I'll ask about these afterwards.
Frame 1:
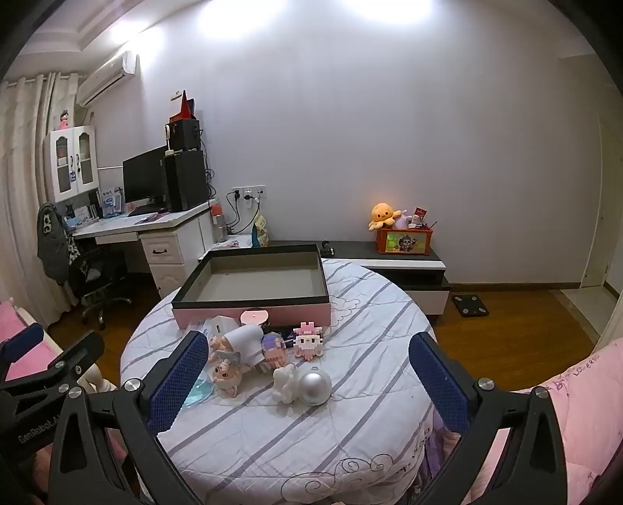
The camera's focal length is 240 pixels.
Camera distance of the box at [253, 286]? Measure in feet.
1.7
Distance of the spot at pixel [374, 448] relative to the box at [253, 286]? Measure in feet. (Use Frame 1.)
1.3
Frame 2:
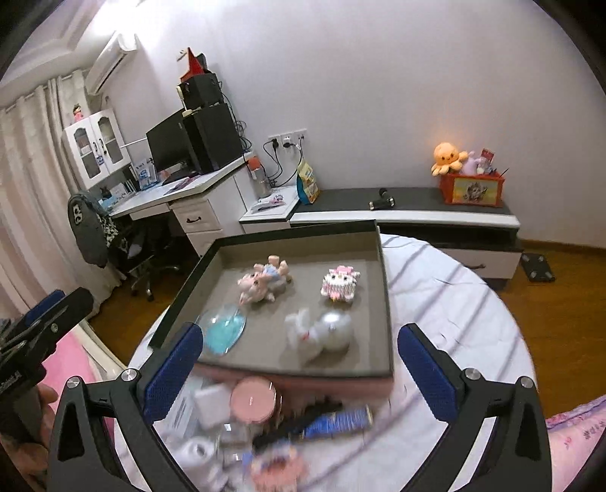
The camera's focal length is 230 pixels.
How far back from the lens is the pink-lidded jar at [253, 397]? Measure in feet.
0.6
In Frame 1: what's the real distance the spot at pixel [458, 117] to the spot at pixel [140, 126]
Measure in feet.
7.9
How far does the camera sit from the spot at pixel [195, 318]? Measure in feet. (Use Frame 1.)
1.3
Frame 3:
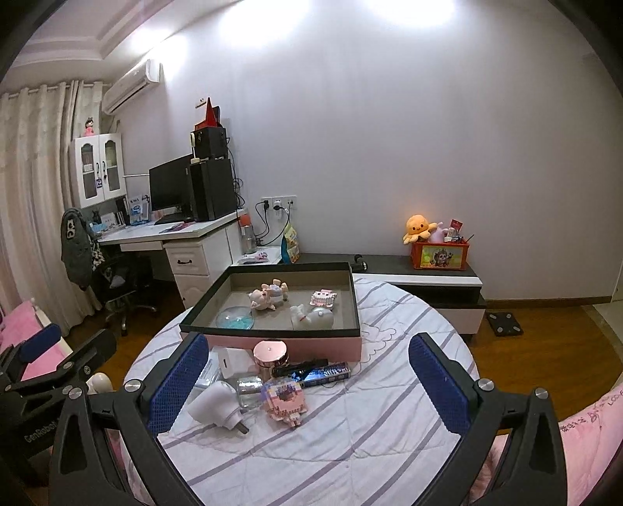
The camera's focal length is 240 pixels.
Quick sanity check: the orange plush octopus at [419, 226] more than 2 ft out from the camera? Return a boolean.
True
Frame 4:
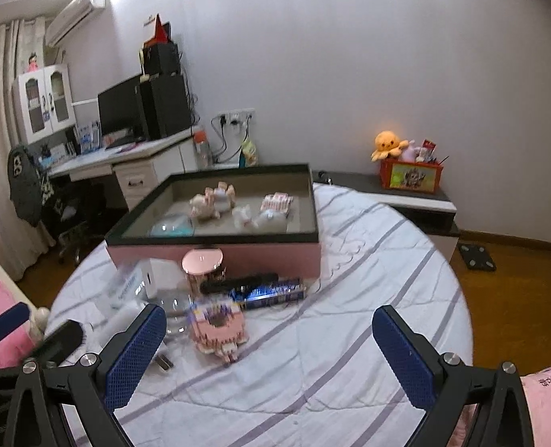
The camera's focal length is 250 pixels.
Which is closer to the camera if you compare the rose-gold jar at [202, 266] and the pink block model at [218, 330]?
pink block model
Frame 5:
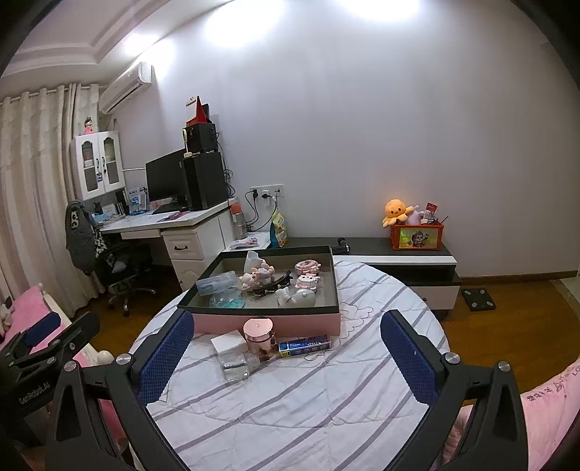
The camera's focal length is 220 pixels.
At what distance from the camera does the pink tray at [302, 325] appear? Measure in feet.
1.1
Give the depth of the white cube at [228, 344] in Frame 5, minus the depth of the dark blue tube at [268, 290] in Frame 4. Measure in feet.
0.2
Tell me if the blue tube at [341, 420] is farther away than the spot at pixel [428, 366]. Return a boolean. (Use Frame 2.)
True
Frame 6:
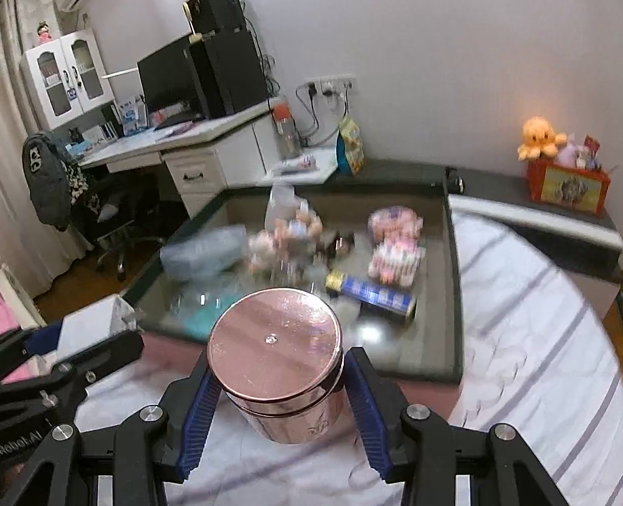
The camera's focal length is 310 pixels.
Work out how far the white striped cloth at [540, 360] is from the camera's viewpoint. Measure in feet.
0.6
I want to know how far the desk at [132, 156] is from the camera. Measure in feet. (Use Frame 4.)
3.5
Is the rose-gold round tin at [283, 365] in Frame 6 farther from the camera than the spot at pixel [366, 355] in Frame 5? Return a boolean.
False
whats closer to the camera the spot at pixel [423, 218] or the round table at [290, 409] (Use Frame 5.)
round table at [290, 409]
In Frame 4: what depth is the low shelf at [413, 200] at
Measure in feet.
3.5
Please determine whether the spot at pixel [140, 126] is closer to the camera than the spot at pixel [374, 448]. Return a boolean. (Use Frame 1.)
False
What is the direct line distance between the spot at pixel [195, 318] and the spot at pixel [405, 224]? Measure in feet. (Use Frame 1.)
4.2
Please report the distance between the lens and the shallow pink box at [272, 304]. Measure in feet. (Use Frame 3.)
1.5
